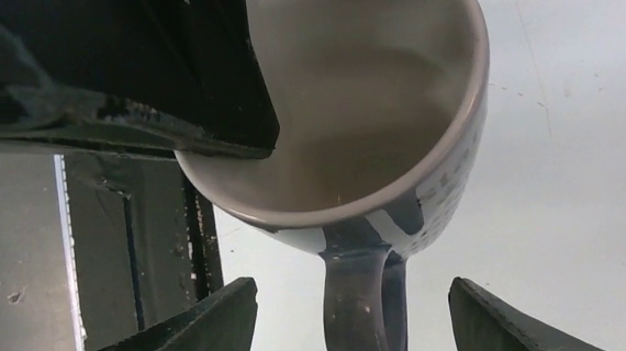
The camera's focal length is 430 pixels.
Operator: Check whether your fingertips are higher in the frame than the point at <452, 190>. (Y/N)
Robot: N.
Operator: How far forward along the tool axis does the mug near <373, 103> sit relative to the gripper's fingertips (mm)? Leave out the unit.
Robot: 31
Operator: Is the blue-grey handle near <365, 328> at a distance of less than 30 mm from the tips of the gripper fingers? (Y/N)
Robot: N.
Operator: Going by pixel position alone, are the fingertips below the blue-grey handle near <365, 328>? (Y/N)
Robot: N.
